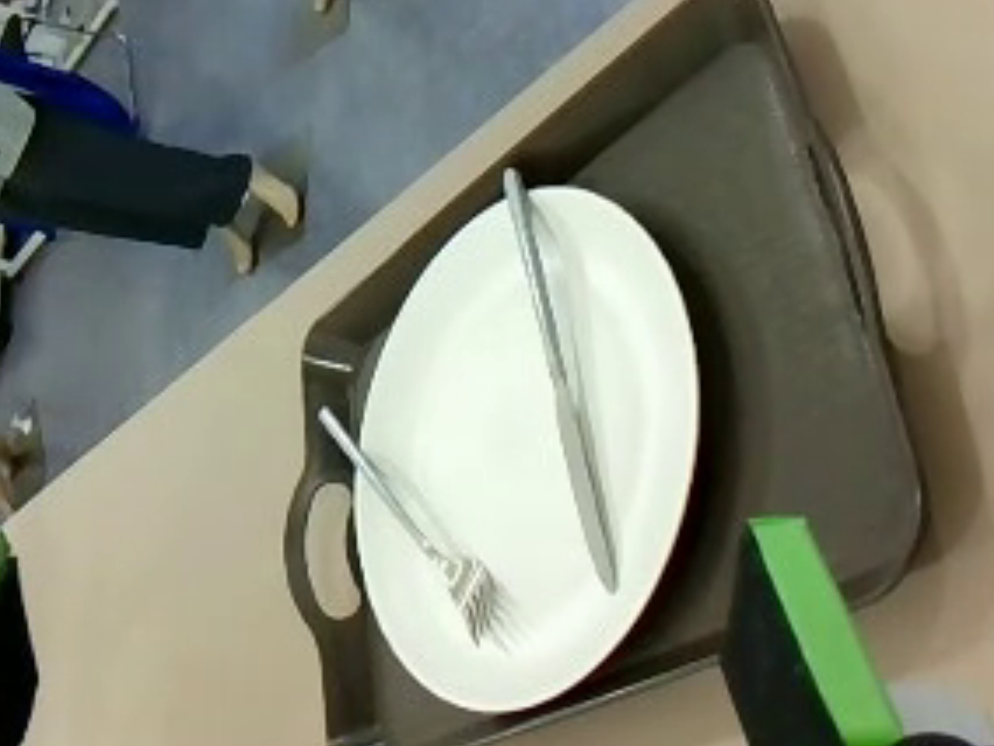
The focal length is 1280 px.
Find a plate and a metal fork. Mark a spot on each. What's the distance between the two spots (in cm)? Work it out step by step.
Plate: pixel (456, 422), depth ≈ 66.4 cm
Metal fork: pixel (474, 590), depth ≈ 61.6 cm
Difference across the image ≈ 7.8 cm
Depth difference = 66.4 - 61.6 = 4.8 cm
Distance = √(difference across the image² + depth difference²) = √(7.8² + 4.8²) = 9.2 cm
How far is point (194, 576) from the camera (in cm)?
90.7
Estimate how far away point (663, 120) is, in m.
0.606
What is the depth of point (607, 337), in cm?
58.2
